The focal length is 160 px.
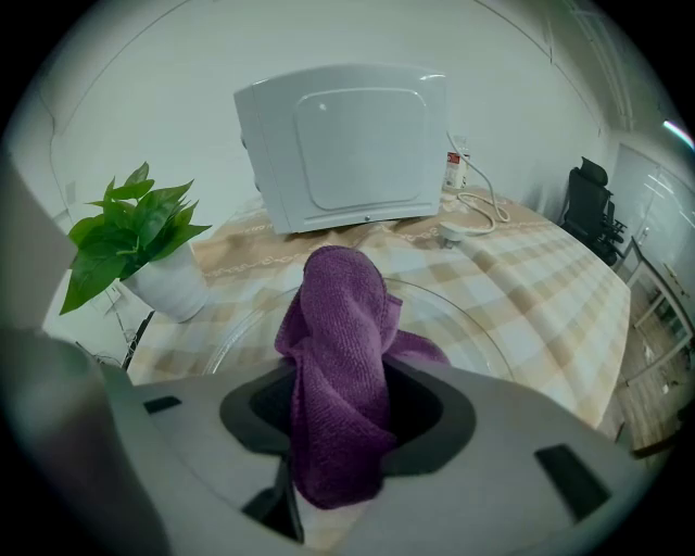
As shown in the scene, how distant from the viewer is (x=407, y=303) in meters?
0.156

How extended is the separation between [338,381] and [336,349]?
16 mm

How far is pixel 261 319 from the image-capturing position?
0.159 meters

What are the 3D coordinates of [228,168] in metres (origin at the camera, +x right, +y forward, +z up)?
(-0.608, 0.645, 0.553)

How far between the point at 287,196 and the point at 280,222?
4.7cm

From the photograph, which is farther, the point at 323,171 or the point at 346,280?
the point at 323,171

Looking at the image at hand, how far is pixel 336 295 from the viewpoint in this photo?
0.087 meters

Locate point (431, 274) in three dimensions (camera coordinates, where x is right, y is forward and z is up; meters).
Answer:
(0.102, 0.185, 0.002)

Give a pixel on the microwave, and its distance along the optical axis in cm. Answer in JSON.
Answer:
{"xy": [348, 142], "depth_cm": 18.6}

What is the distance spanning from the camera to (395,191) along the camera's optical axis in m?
0.238

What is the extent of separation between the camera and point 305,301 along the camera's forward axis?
0.305 feet

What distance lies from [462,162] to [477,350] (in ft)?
1.775

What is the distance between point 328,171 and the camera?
0.211 metres

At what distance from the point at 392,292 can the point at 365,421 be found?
125 millimetres

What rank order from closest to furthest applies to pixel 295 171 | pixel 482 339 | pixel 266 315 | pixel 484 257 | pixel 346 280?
pixel 346 280
pixel 482 339
pixel 266 315
pixel 484 257
pixel 295 171

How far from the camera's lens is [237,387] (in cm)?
5.4

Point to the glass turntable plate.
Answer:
[456,332]

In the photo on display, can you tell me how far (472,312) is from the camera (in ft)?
0.454

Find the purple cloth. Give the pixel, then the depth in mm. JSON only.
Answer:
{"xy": [342, 314], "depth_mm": 82}

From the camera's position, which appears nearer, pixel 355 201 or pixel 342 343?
pixel 342 343
